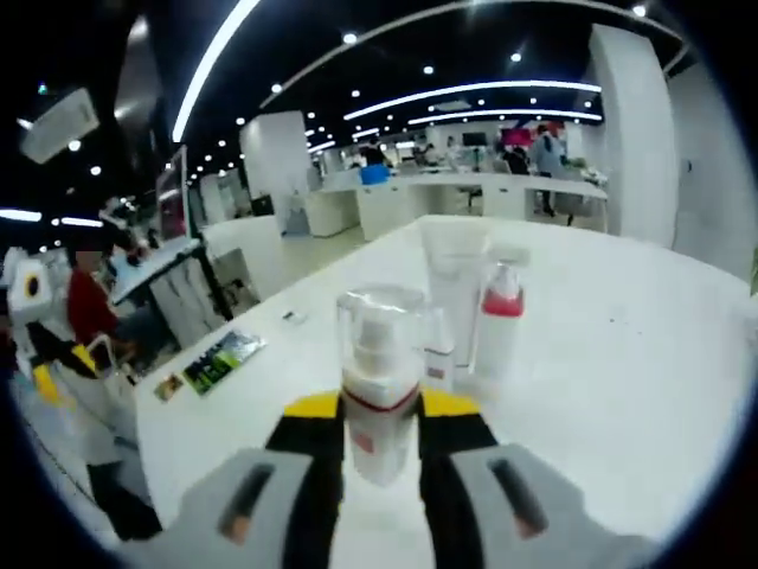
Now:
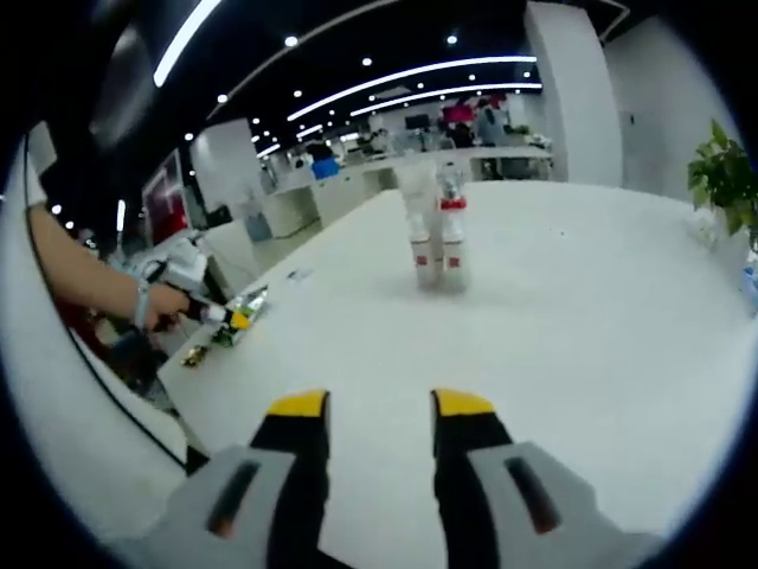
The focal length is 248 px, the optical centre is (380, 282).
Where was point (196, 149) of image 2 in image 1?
[246, 135]
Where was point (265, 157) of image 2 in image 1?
[319, 152]
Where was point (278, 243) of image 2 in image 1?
[315, 243]
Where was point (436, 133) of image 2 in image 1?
[492, 153]
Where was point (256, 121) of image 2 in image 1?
[311, 115]
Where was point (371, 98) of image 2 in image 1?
[430, 109]
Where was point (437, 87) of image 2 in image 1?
[498, 106]
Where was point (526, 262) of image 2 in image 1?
[577, 377]
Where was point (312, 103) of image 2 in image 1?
[370, 105]
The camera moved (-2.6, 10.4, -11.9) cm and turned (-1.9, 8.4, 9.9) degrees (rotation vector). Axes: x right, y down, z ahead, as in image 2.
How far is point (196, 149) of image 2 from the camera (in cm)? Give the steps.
In image 1: (246, 135)
Lens distortion: too large to triangulate
Estimated depth ≈ 323.0 cm
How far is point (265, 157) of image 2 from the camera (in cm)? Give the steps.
In image 1: (319, 152)
Lens distortion: too large to triangulate
Estimated depth ≈ 463.6 cm
